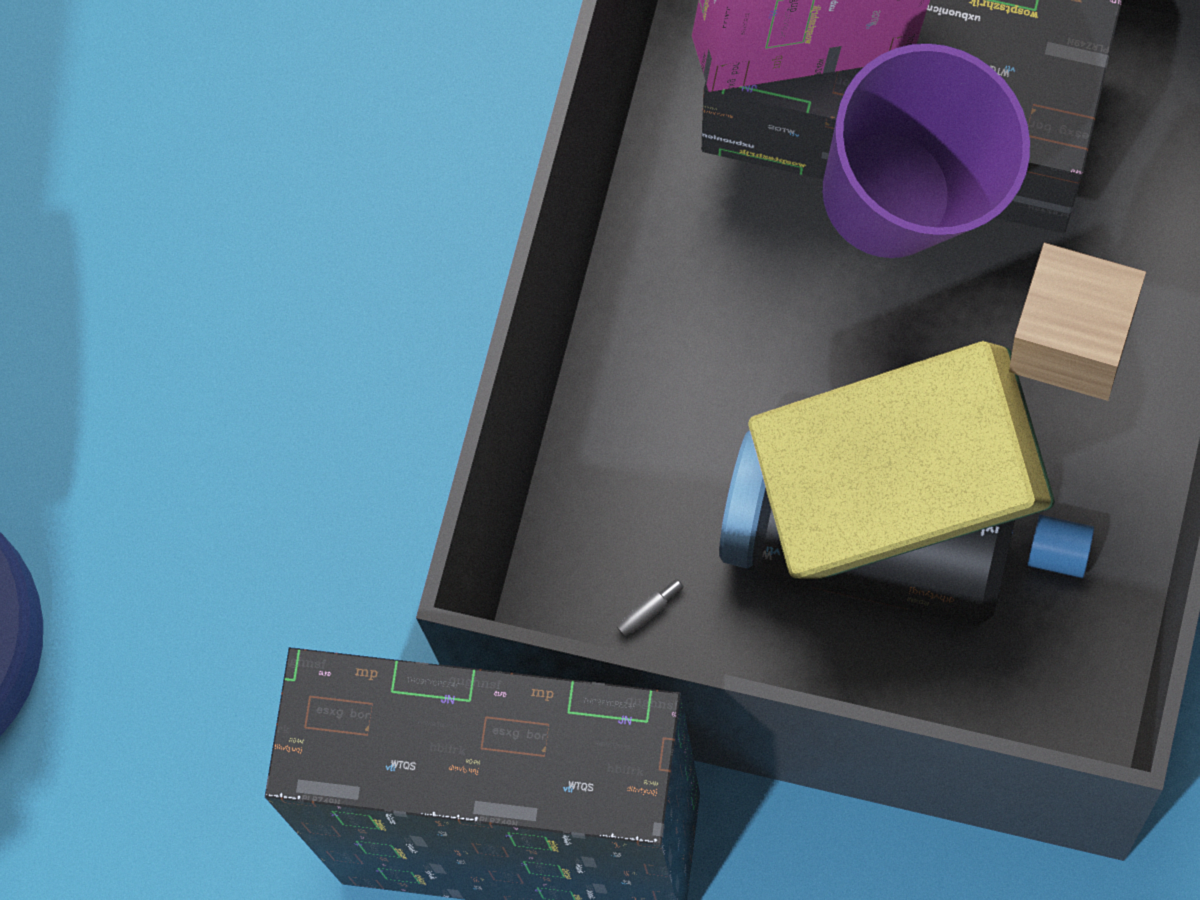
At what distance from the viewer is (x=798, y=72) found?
56.37 inches

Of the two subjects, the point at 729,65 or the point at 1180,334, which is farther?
the point at 1180,334

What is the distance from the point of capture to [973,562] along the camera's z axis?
1.423 metres

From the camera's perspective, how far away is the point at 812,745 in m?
1.374

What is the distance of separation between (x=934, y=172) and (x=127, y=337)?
387 millimetres

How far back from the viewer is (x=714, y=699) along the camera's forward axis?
4.374 feet

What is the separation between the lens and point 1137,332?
1.513 meters

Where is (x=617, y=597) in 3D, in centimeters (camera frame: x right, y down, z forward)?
(0.8, 6.6, 149.4)

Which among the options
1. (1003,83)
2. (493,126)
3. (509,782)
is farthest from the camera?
(493,126)

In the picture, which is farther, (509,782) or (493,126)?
(493,126)

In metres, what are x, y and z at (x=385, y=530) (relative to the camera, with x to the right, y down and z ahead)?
(-0.097, 0.037, 1.513)

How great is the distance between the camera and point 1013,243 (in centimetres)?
152.9

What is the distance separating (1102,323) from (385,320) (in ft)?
1.177

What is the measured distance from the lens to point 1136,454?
1.497 metres

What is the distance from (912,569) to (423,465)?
237 millimetres

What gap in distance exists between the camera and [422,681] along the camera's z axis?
1.271 meters

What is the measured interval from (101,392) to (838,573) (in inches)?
14.16
